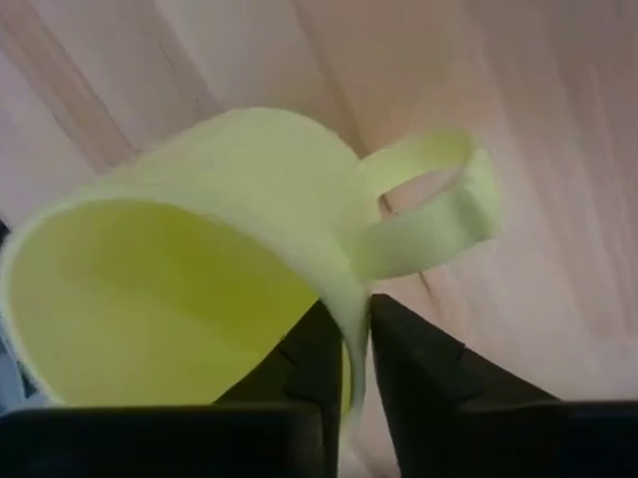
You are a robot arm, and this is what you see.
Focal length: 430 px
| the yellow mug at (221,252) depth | 14.6 cm. |
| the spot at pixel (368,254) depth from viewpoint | 9.4 cm. |
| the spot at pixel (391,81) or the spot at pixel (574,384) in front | The spot at pixel (391,81). |
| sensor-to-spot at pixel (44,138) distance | 18.6 cm. |
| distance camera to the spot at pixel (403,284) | 17.9 cm. |
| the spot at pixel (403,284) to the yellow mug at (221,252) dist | 7.7 cm. |
